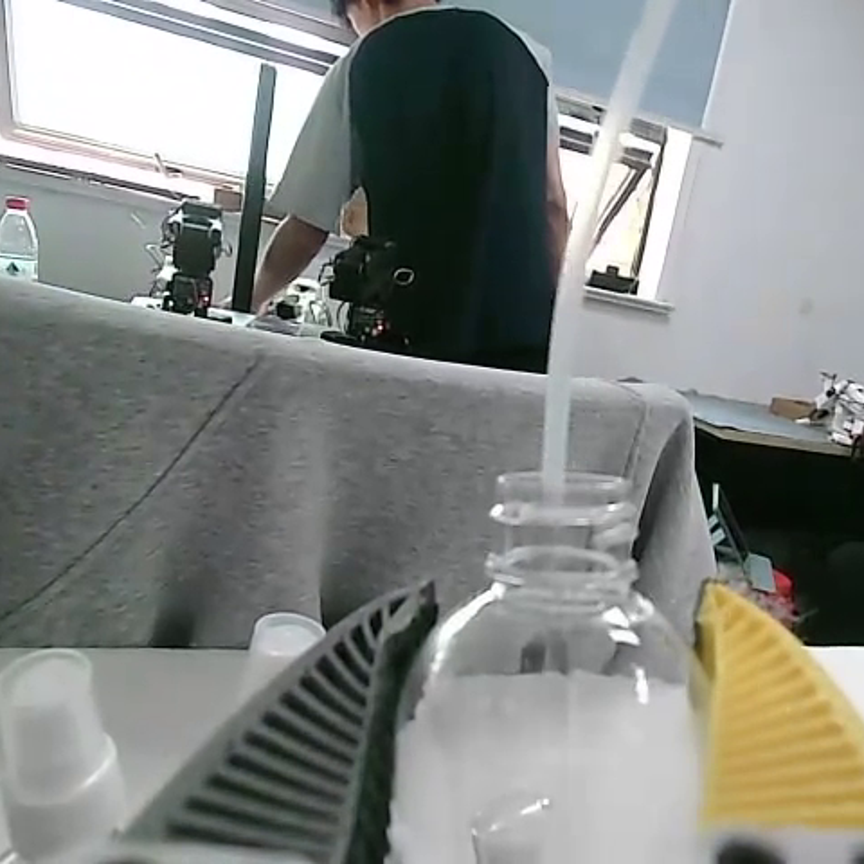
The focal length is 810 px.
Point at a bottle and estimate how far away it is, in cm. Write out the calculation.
Position in the image: (553, 702)
Edge pixels: (414, 666), (700, 676)
Span in the image = √((700 − 414)² + (676 − 666)²) = 286 px
Real span ≈ 3.5 cm
Distance from the camera = focal length × real span ÷ span in the image = 810 × 3.5 ÷ 286 = 9.9 cm
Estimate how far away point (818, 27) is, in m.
2.552
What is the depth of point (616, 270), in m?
2.693
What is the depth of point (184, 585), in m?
0.435
